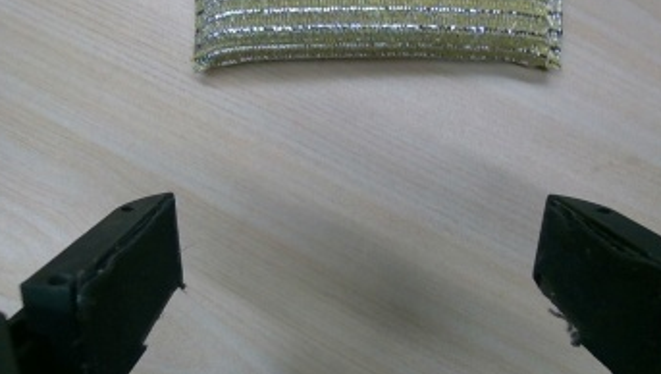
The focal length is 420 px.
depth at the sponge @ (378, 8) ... 13.9 centimeters.
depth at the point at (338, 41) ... 14.0 centimeters.
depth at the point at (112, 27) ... 15.8 centimeters.
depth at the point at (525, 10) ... 14.1 centimeters.
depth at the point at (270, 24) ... 13.9 centimeters.
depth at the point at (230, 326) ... 14.0 centimeters.
